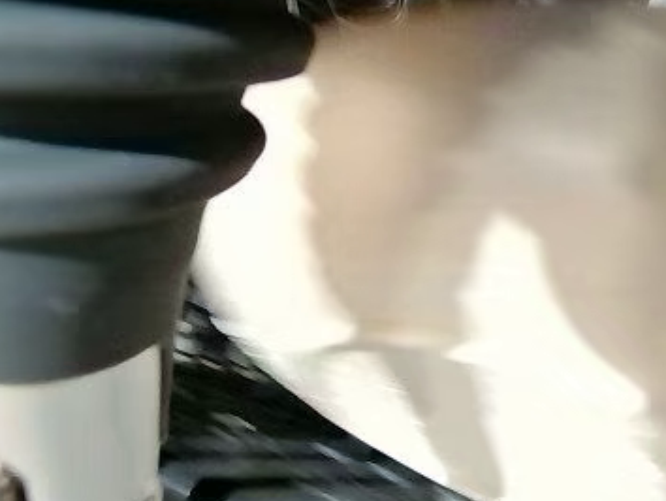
| the spot at pixel (115,407) camera distance | 7 cm |
| depth at the spot at pixel (237,16) | 5 cm |
| Euclidean distance the spot at pixel (650,100) to the spot at pixel (93,471) | 9 cm |
| the spot at pixel (93,471) distance from viewpoint | 7 cm |
| closest to lens, the spot at pixel (46,306) or the spot at pixel (650,100) | the spot at pixel (46,306) |
